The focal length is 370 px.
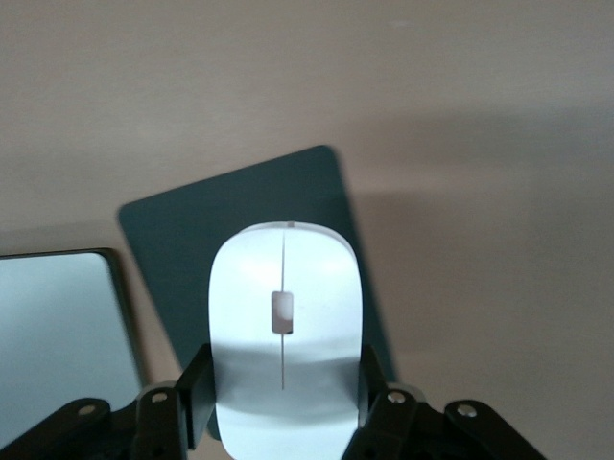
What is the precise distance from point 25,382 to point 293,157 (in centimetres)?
28.1

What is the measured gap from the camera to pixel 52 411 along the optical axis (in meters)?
0.30

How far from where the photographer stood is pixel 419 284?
25.9 cm

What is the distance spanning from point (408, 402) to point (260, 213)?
0.552 ft

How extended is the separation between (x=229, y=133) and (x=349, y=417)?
18.2 cm

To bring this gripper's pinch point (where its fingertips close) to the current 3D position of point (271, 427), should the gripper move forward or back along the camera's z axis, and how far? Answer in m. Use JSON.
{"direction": "back", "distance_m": 0.022}

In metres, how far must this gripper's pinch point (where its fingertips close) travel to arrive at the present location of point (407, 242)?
0.13

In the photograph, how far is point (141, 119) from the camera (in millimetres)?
245

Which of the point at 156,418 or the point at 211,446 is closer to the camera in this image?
the point at 156,418

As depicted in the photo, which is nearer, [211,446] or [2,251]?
[2,251]

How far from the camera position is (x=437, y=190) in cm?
24.1

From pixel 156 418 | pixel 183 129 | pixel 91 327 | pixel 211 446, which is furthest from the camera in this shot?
pixel 211 446

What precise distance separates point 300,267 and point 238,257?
2.2cm

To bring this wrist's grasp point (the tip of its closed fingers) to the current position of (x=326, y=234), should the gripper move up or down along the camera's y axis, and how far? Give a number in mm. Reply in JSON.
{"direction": "up", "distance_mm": 62}

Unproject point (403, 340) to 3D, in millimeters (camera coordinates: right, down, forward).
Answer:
(68, 78, 271)

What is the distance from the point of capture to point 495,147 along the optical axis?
0.23m

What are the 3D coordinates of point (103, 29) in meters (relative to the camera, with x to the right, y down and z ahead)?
(-0.130, -0.129, 0.232)

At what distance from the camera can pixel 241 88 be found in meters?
0.23

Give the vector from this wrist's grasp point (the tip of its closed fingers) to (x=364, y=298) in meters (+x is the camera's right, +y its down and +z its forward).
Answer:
(0.049, -0.016, 0.104)

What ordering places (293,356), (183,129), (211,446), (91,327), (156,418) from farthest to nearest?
(211,446)
(91,327)
(183,129)
(293,356)
(156,418)

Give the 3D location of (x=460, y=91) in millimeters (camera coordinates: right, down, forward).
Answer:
(91, -87, 225)

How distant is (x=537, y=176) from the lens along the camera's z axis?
0.23m

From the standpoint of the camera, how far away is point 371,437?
8.9 cm

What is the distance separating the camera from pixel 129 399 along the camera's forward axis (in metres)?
0.29

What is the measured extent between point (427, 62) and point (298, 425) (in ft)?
0.68

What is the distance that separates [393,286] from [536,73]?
0.16 m

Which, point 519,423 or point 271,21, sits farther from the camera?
point 519,423
